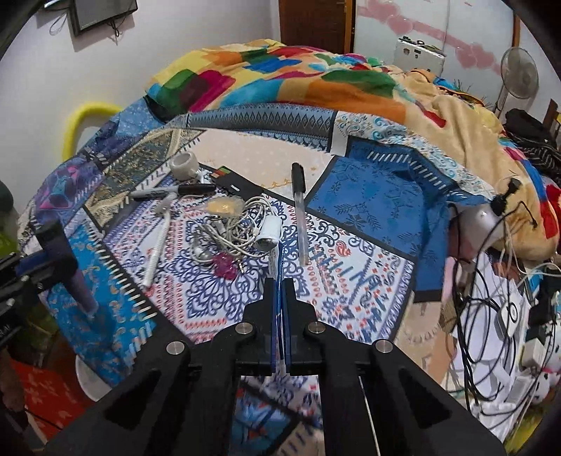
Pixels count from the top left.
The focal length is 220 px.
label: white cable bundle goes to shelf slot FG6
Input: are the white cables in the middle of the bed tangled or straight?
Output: tangled
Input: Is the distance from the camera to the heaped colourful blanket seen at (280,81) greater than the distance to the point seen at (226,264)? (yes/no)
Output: yes
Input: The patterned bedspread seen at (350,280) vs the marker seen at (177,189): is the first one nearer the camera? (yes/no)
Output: yes
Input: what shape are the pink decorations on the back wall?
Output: heart shapes
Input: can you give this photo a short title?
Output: robot gripper over a cluttered bed
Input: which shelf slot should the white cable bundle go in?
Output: slot FG6
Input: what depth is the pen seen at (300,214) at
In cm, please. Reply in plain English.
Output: Estimated at 21.4 cm.
